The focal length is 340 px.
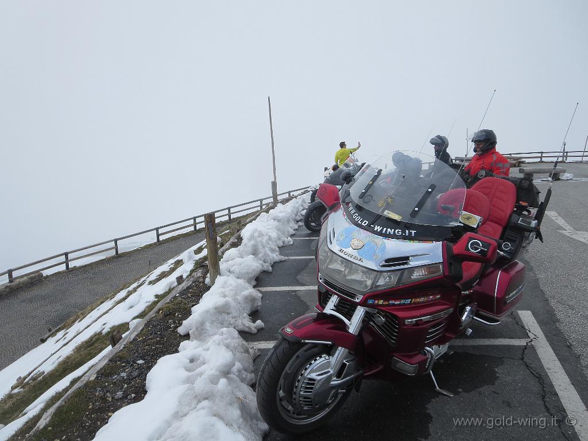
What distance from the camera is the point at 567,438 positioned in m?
2.51

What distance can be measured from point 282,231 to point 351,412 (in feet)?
19.3

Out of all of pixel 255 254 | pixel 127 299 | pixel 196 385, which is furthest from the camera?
pixel 127 299

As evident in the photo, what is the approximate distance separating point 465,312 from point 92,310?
10472mm

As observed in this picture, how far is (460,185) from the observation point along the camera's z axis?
9.34ft

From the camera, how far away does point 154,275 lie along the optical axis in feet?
33.7

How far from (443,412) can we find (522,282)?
174cm

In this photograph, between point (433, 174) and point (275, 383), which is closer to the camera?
point (275, 383)

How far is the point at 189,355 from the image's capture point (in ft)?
10.7

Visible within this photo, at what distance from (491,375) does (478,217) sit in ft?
5.76

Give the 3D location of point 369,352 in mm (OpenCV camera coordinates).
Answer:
(590, 1034, 2674)

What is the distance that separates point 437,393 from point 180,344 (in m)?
2.55

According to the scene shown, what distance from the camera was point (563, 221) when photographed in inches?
332

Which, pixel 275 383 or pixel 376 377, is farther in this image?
pixel 376 377

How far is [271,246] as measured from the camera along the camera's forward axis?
7152 millimetres

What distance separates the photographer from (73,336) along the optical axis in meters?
8.20

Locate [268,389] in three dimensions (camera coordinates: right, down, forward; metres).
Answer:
(-0.17, 1.11, 2.24)

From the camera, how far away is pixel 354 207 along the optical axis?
115 inches

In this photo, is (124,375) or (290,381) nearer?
(290,381)

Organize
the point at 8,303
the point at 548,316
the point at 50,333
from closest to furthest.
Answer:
the point at 548,316
the point at 50,333
the point at 8,303

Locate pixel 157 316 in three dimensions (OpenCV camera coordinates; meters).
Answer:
(-1.81, 1.27, 4.53)

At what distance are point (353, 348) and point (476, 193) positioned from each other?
5.40ft

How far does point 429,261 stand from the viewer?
240 cm
